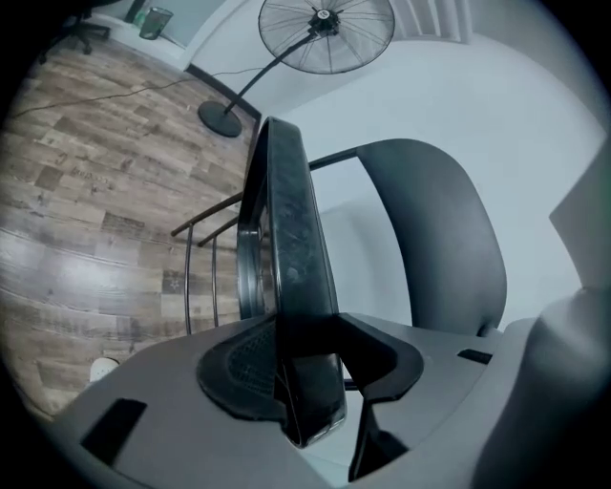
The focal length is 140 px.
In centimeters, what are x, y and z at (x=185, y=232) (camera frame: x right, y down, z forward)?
(-58.6, -5.7, 56.5)

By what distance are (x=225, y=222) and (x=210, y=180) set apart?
27.4 cm

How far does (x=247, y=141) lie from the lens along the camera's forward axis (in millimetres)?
1072

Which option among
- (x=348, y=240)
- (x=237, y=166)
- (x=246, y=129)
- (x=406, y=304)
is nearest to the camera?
(x=406, y=304)

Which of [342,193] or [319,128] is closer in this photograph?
[342,193]

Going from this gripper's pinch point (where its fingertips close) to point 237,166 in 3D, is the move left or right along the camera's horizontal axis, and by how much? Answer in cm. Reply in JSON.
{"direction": "left", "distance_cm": 53.6}

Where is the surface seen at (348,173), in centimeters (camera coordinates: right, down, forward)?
(14.8, -26.4, 49.6)

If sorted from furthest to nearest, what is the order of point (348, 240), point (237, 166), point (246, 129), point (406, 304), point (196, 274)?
1. point (246, 129)
2. point (237, 166)
3. point (196, 274)
4. point (348, 240)
5. point (406, 304)

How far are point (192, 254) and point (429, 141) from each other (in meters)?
1.057

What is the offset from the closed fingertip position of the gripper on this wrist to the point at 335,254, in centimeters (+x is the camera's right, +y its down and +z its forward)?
(7.9, -2.0, 35.8)

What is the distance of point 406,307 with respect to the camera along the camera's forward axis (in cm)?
32.2

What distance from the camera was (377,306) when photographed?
36.1 centimetres

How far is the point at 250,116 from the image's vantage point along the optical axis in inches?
46.80

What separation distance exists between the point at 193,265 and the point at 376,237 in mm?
760

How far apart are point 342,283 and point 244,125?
1582 millimetres

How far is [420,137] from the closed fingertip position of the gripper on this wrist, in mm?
626

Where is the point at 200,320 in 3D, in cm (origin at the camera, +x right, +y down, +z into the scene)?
(-48.7, 34.0, 51.3)

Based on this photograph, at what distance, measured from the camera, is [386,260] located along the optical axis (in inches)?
14.73

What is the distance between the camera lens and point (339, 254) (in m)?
0.460

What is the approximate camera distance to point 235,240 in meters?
0.789

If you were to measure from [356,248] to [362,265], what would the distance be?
0.173ft

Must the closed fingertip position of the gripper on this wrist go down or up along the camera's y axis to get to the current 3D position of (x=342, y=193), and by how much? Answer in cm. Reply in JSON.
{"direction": "up", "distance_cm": 23.6}

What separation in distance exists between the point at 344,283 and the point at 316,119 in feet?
2.854

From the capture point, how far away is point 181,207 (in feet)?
1.863

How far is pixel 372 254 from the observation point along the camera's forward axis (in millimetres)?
398

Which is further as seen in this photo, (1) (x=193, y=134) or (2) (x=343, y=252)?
(1) (x=193, y=134)

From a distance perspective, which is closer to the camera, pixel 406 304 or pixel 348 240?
pixel 406 304
